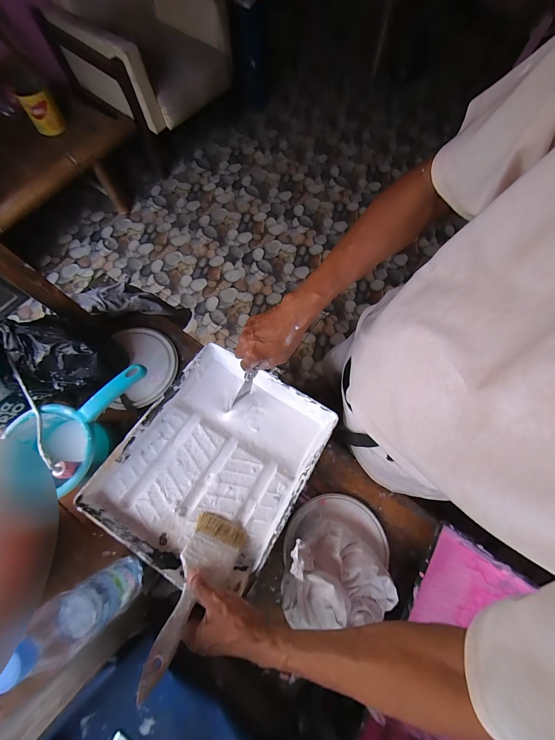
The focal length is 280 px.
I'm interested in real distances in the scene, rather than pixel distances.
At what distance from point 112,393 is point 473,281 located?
0.509 m

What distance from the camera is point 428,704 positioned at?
0.780 feet

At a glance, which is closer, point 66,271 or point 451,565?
point 451,565

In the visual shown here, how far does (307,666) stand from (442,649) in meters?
0.135

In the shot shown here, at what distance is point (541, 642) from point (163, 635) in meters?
0.367

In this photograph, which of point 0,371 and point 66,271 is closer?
point 0,371

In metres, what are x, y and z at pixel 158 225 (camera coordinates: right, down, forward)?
(-0.725, -0.886, 1.707)

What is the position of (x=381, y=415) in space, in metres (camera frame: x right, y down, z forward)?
(0.127, 0.056, 0.340)

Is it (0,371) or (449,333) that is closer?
(449,333)

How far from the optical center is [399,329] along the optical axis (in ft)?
1.037

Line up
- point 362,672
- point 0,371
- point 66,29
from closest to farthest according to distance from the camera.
point 362,672 → point 0,371 → point 66,29

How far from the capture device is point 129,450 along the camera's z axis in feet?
1.597

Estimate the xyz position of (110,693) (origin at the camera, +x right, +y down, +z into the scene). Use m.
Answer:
(-0.243, 0.470, 0.406)

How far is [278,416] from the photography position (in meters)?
0.566

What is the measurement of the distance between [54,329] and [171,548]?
0.383 metres

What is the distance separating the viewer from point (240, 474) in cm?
49.1

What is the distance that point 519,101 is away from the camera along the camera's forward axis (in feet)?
0.733

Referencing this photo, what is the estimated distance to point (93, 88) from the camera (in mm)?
1557

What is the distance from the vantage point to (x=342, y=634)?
1.017ft

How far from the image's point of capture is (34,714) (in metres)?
0.237

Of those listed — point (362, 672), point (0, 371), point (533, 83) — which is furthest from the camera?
point (0, 371)

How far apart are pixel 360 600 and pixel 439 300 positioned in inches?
17.54

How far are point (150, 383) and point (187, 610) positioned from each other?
15.48 inches
